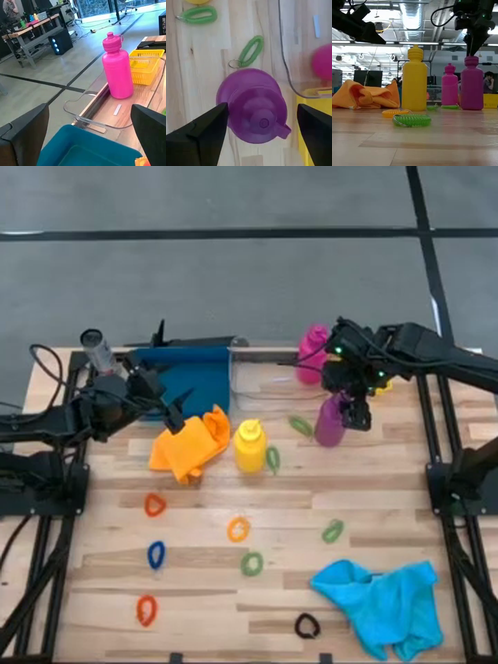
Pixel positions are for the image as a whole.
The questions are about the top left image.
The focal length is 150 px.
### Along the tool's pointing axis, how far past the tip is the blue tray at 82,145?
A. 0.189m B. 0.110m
A

